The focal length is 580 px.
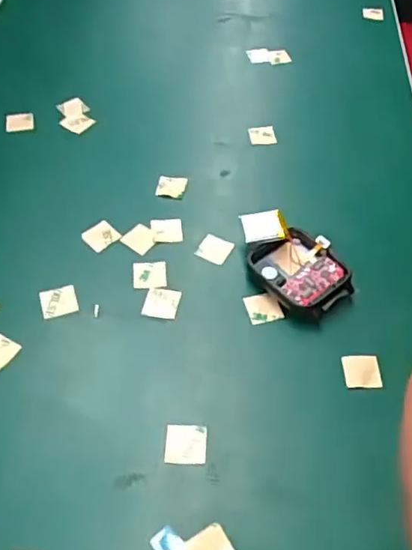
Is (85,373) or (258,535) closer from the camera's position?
(258,535)

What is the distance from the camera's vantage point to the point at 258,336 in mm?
260

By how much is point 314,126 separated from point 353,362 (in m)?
0.164

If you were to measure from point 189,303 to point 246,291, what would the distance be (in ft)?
0.091

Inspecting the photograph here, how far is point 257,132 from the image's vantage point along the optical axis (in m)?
0.345

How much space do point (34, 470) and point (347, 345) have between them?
13.8cm

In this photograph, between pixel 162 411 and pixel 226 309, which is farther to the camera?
pixel 226 309

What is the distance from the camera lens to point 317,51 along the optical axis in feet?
1.316

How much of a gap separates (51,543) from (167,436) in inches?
2.11

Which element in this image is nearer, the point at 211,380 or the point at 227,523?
the point at 227,523

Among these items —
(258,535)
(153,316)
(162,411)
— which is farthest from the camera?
(153,316)

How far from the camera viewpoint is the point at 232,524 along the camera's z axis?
21.3 centimetres

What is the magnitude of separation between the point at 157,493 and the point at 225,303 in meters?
0.089

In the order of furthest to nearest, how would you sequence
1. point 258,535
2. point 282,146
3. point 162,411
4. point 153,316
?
point 282,146 > point 153,316 > point 162,411 > point 258,535

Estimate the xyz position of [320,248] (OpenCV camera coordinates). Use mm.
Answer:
(56, -13, 278)

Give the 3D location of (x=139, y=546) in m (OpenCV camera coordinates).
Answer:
(-0.023, 0.095, 0.210)

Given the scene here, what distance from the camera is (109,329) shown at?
0.864ft

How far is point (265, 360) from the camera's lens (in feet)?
0.828

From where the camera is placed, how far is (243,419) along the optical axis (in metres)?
0.237

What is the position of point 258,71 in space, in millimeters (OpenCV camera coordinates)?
(36, -138, 387)

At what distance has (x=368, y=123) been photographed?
1.170 feet

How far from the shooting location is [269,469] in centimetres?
22.5

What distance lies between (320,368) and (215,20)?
291 millimetres
